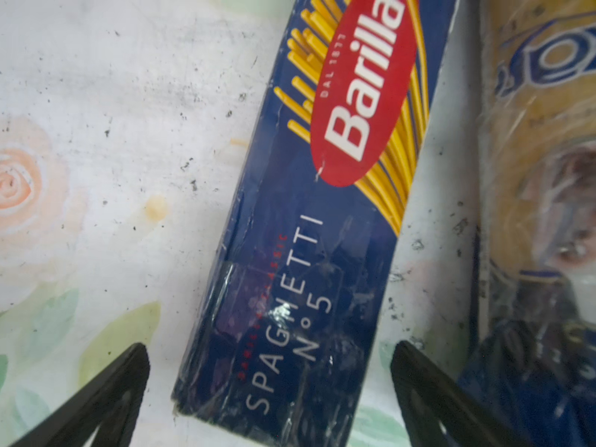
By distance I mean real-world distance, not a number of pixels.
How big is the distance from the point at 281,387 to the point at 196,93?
0.137 m

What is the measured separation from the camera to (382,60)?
3.83 inches

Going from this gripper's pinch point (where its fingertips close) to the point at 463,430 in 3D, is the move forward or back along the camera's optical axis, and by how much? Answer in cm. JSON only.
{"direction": "back", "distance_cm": 2.2}

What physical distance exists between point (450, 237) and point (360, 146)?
0.257 feet

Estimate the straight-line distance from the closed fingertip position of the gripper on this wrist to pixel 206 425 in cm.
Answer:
6.3

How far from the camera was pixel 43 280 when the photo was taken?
11.8 centimetres

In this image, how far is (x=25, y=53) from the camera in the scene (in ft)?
0.406

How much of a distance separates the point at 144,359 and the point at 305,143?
0.311 feet

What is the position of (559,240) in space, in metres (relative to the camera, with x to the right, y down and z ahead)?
(0.081, 0.005, 0.089)

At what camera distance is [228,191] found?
0.130 metres

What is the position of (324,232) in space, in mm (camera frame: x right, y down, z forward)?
(9, 3, 92)

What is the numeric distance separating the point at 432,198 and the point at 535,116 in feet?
0.161

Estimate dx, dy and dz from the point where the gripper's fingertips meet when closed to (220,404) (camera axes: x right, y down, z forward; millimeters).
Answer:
(-16, 11, -9)

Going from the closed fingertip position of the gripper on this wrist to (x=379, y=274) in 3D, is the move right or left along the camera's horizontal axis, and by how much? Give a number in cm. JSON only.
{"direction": "right", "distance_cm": 4.0}

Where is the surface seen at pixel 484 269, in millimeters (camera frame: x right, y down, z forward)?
(75, 17, 112)

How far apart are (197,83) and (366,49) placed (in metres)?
0.090

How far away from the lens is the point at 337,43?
9.8cm

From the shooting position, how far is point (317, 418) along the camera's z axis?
0.294 feet

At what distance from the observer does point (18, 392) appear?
11.4 cm

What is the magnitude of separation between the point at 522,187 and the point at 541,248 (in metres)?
0.021

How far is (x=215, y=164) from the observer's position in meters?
0.130

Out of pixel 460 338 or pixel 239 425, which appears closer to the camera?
pixel 239 425

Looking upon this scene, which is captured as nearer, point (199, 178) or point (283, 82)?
point (283, 82)

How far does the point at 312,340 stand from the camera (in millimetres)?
90

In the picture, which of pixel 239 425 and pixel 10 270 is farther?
pixel 10 270
